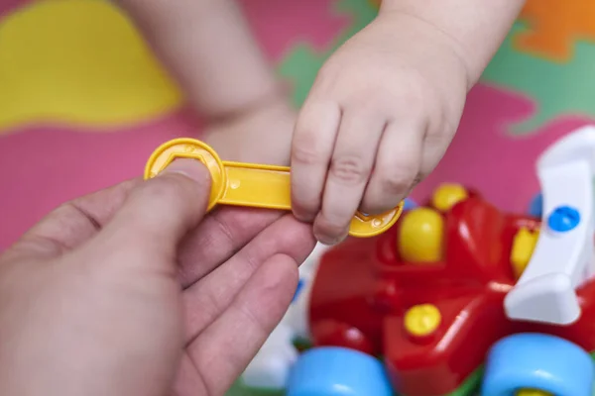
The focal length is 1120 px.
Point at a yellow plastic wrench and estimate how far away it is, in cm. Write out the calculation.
Position in the image: (252, 183)
Edges: (153, 153), (389, 227)
Apparent size = √((389 - 153)² + (227 - 153)²) = 247 px
Physical size ≈ 9.8 cm
Depth = focal length × physical size / apparent size = 1120 × 9.8 / 247 = 44.4 cm
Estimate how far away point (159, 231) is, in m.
0.395
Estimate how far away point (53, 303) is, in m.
0.374
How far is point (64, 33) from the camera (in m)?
0.635
